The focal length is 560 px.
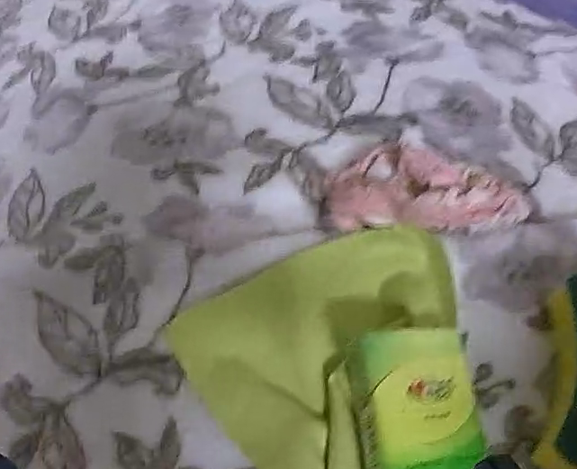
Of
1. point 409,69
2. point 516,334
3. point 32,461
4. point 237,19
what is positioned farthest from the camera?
point 237,19

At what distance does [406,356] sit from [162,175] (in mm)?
166

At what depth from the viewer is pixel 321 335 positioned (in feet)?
0.780

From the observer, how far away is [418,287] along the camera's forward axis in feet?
0.817

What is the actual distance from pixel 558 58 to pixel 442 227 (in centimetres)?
21.7

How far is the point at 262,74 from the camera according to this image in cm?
34.5

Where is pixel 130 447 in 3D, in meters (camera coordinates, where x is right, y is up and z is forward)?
(-0.067, -0.091, 0.217)

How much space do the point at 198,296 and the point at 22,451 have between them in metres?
0.111

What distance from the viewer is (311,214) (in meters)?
0.280

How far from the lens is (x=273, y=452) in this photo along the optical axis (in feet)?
0.667

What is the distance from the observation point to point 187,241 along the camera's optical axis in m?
0.273

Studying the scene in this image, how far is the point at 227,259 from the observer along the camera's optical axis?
262 millimetres

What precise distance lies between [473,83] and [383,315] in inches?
7.29

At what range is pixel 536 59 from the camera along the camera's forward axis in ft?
1.174

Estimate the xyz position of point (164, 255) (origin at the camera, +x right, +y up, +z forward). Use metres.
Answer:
(-0.061, -0.010, 0.267)

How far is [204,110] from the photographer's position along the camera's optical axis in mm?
328

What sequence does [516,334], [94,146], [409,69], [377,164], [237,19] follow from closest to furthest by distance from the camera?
[516,334] → [377,164] → [94,146] → [409,69] → [237,19]

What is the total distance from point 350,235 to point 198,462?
0.402 feet

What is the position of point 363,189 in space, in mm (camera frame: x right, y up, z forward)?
(34, 21, 251)

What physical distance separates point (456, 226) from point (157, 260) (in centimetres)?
14.3

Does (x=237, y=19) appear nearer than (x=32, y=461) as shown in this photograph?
No

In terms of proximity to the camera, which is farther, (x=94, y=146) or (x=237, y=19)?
(x=237, y=19)

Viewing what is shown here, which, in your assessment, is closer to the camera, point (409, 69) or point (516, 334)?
point (516, 334)
